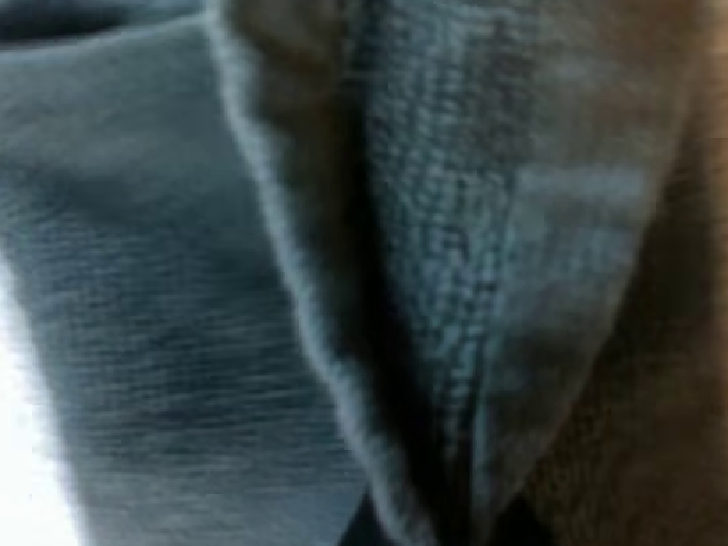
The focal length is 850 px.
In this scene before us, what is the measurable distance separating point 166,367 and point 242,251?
2.8cm

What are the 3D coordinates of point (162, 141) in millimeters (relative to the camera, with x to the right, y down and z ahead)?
(-35, -23, 150)

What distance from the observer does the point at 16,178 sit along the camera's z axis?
6.32 inches

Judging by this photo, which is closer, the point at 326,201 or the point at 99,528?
the point at 326,201

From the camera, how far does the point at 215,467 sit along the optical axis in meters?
0.165

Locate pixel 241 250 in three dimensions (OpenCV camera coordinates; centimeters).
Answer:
(-2.2, -0.4, 15.4)

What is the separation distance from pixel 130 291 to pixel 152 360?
0.014 metres

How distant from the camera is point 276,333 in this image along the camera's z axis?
15.5cm

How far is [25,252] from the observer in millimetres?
165

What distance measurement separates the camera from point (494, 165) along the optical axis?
4.74 inches

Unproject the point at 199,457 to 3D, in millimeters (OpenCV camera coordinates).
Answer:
(-32, 36, 165)

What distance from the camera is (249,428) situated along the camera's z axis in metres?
0.161

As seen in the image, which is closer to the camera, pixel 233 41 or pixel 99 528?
pixel 233 41

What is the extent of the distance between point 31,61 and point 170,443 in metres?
0.074

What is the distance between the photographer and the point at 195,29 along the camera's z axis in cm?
14.1

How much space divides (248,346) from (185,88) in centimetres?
4.7

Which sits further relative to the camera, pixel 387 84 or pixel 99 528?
pixel 99 528

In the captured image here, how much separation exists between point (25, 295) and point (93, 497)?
4.3 cm

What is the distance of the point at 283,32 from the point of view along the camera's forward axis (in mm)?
128

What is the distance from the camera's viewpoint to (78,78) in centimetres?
15.1

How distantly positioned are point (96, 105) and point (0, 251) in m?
0.039
